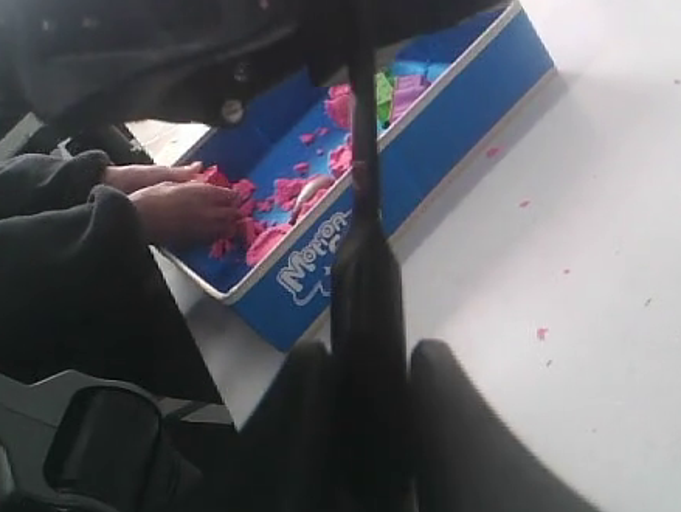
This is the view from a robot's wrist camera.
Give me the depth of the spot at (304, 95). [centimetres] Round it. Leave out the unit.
112

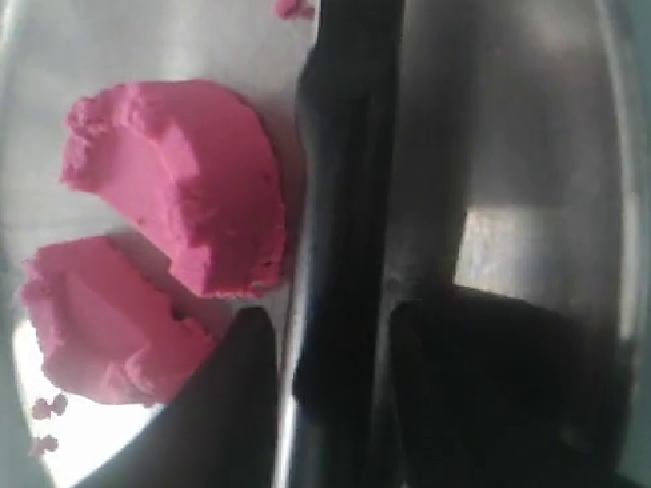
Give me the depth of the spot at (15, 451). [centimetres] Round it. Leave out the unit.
24

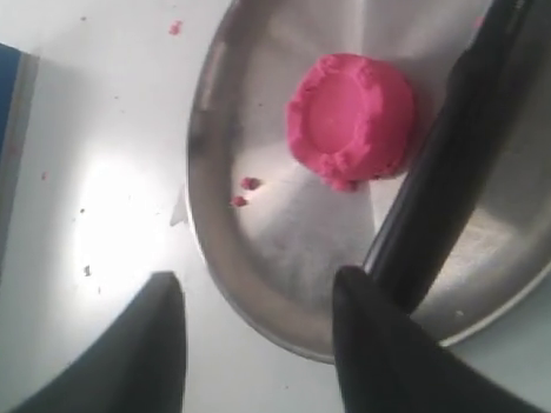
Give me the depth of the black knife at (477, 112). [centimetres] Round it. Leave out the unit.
25

